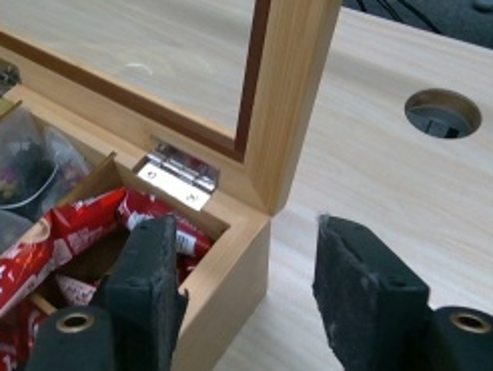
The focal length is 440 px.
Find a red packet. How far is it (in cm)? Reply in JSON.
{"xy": [79, 223], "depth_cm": 18.4}
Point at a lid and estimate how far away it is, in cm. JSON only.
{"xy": [197, 53], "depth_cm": 36.0}
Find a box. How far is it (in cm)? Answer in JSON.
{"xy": [53, 55], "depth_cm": 22.1}
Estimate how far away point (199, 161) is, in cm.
18.9
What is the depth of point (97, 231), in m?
0.188
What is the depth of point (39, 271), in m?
0.165
